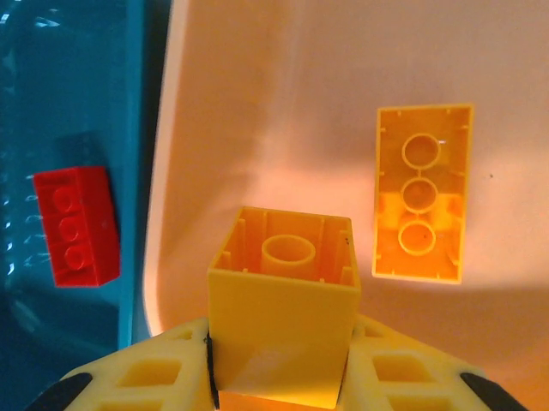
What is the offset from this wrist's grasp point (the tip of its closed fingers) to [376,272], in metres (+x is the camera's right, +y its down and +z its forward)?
(0.039, -0.010, 0.038)

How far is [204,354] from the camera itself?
2.74 inches

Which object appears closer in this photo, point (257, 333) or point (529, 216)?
point (257, 333)

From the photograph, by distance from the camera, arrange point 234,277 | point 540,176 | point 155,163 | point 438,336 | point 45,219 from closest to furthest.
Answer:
point 234,277
point 155,163
point 540,176
point 438,336
point 45,219

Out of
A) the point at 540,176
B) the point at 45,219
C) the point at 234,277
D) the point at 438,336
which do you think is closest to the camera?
the point at 234,277

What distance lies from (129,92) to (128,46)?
1.4cm

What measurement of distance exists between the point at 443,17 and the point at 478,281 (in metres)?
0.11

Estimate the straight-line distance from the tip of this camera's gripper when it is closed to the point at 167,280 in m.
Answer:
0.05

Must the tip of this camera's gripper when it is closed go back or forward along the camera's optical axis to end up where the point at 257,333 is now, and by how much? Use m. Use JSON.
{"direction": "back", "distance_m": 0.023}

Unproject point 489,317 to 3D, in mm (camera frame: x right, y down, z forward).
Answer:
(91, 46, 141)

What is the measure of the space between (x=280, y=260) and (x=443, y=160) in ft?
0.25

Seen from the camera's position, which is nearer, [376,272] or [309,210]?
[376,272]

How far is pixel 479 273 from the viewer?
0.460 ft

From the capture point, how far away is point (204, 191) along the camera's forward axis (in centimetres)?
12.8

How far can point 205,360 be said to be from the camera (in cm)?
6.8

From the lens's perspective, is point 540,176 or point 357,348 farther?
point 540,176

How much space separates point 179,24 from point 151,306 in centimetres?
9.1

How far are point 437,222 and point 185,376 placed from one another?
102 mm

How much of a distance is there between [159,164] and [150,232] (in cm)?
2.3

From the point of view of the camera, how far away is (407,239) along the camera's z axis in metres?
0.13

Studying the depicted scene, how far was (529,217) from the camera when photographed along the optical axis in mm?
131

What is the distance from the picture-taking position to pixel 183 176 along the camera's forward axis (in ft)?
0.38

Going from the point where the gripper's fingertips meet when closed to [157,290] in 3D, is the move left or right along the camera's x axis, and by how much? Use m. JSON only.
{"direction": "left", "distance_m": 0.041}

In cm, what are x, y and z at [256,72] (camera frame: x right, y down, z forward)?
(-0.8, -5.7, 13.9)

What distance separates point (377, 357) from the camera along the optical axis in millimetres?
69

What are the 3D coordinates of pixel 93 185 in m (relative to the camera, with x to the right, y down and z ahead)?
(-0.097, -0.013, 0.180)

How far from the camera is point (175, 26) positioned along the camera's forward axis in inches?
3.88
